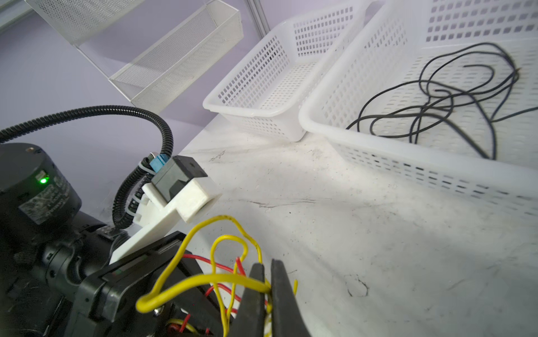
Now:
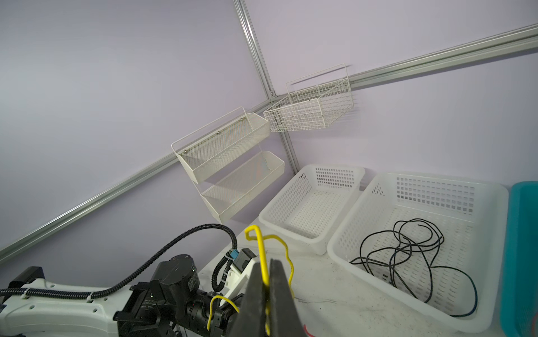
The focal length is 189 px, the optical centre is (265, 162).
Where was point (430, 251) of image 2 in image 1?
[490, 99]
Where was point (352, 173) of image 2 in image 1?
[351, 12]
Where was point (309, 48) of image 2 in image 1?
out of view
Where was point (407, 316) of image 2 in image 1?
[440, 207]
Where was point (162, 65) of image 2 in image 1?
out of view
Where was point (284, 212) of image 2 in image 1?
[247, 96]
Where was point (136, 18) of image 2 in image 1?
out of view
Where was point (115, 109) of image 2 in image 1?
out of view
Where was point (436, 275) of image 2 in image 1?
[503, 132]
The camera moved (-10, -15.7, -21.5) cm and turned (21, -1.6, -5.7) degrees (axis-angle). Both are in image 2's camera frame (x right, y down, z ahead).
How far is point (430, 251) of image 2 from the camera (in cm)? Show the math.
In image 1: (490, 99)
Lens distortion: small, but non-square pixels can throw off triangulation
Estimated depth: about 45.5 cm
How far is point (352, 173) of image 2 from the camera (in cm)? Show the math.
In image 1: (351, 12)
Lens distortion: small, but non-square pixels can throw off triangulation
Estimated depth: about 70.0 cm
